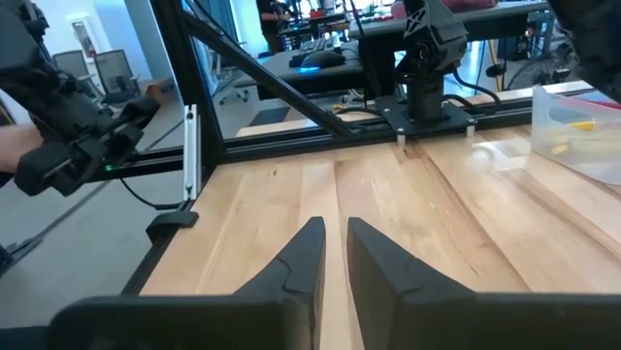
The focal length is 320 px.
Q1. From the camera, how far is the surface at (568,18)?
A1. The camera is 12.3 inches from the surface at (568,18).

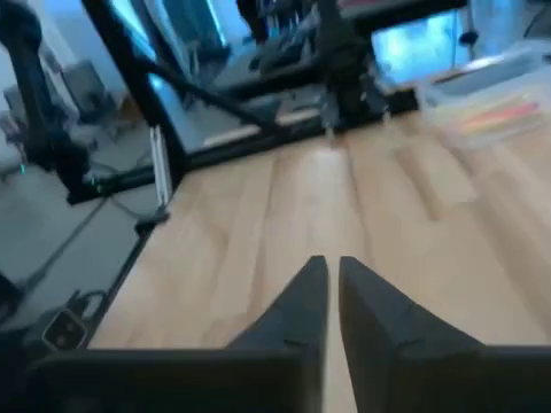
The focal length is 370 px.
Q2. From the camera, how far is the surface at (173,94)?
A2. The camera is 27.7 inches from the surface at (173,94).

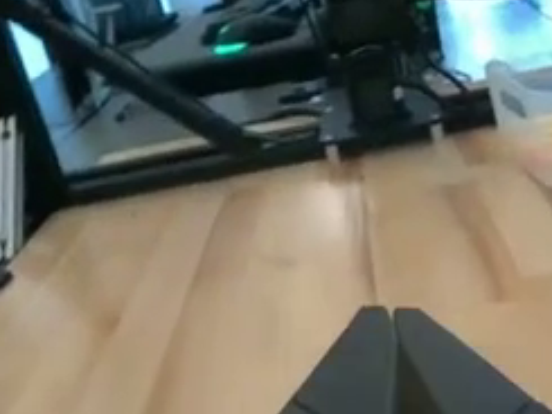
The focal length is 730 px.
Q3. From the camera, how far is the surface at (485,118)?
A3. The camera is 28.4 inches from the surface at (485,118).

